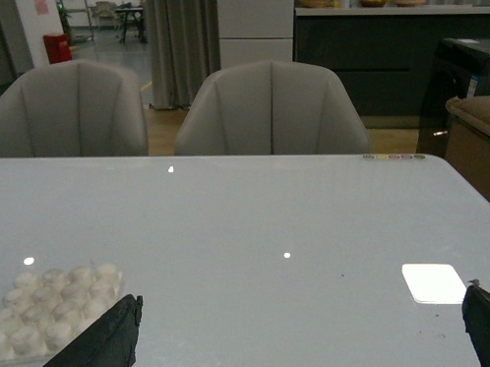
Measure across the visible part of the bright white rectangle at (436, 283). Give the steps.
Real size ≈ 7.4 cm
Edges: (407, 283), (463, 283)
Apparent size = 463 − 407 = 56 px
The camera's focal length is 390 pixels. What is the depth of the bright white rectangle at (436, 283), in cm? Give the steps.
Distance = focal length × real size / apparent size = 390 × 7.4 / 56 = 51.5 cm
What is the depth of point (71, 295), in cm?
44.3
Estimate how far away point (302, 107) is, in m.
0.968
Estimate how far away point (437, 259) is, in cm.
55.3
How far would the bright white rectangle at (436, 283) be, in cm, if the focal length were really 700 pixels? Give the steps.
Distance = focal length × real size / apparent size = 700 × 7.4 / 56 = 92.5 cm
